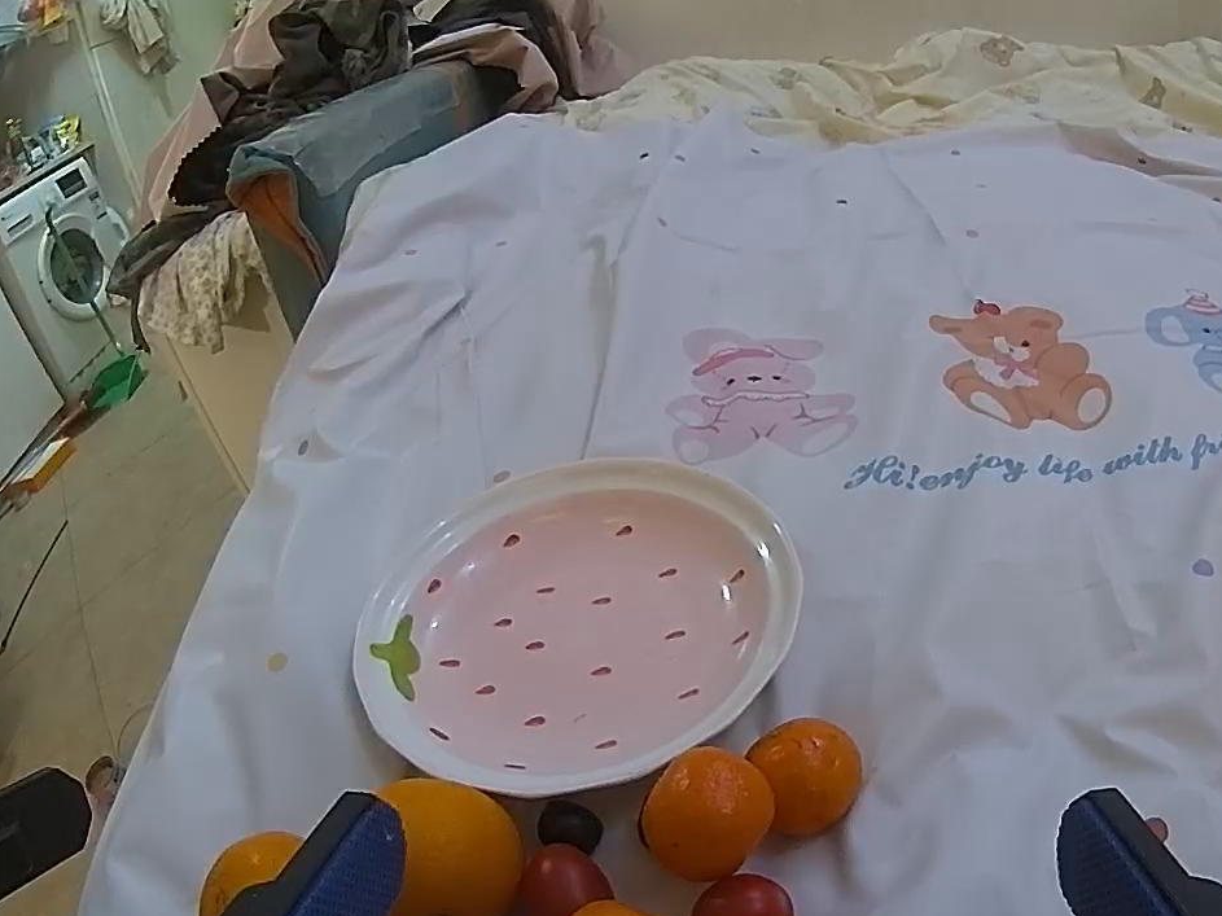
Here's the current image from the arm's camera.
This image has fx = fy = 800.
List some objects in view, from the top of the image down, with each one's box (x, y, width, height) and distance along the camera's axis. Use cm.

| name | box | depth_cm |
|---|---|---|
| pink strawberry plate | [352, 459, 450, 339] | 36.3 |
| large orange | [746, 718, 117, 119] | 26.4 |
| large orange | [639, 746, 135, 136] | 23.6 |
| green fruit | [536, 799, 68, 56] | 27.2 |

